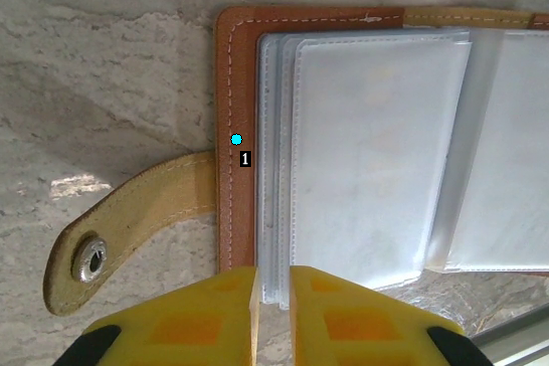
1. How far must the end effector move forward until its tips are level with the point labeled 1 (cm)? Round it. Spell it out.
Three centimetres
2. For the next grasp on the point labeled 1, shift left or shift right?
Left
